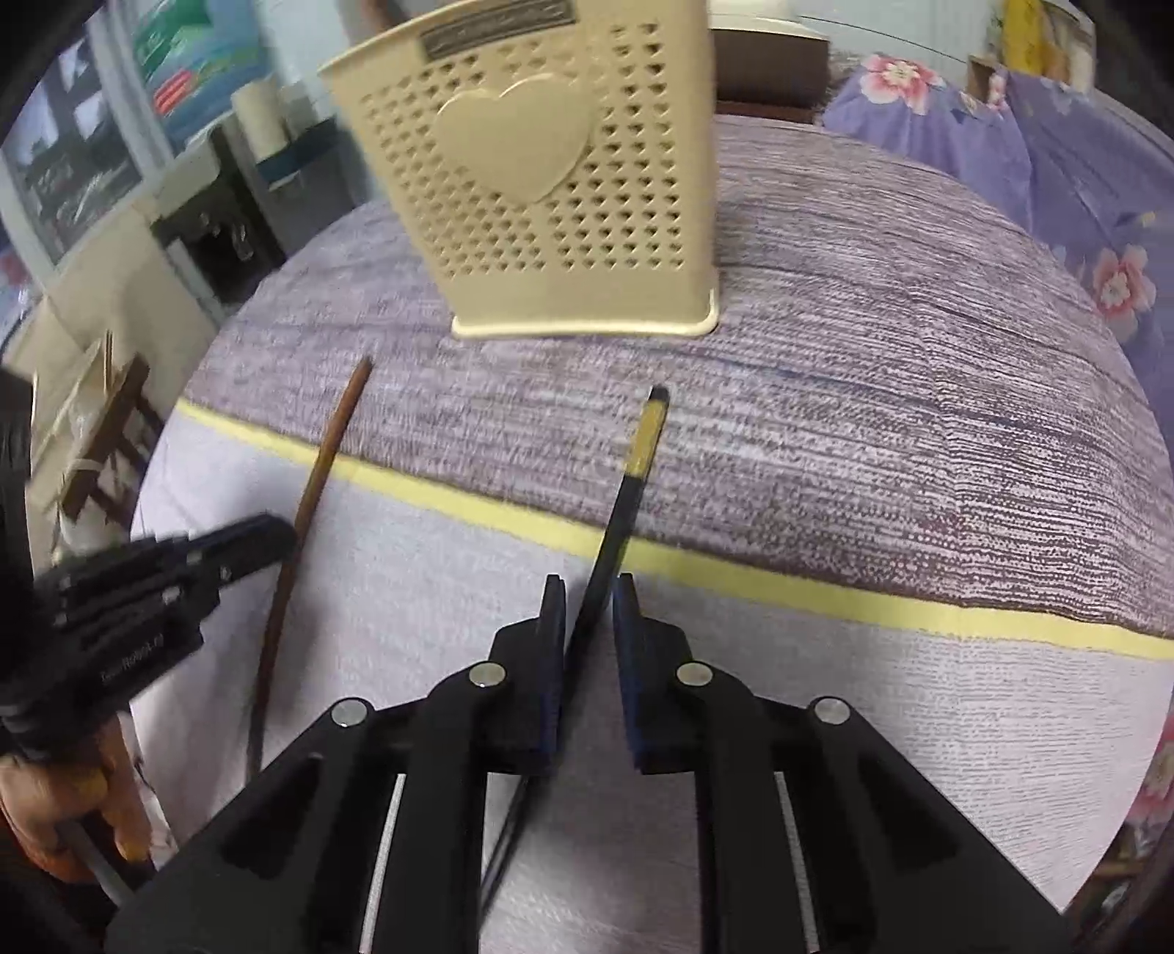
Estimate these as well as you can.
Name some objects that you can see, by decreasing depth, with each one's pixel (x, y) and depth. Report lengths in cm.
1. cream plastic basket: [550, 165], 13.1 cm
2. black chopstick: [529, 792], 10.6 cm

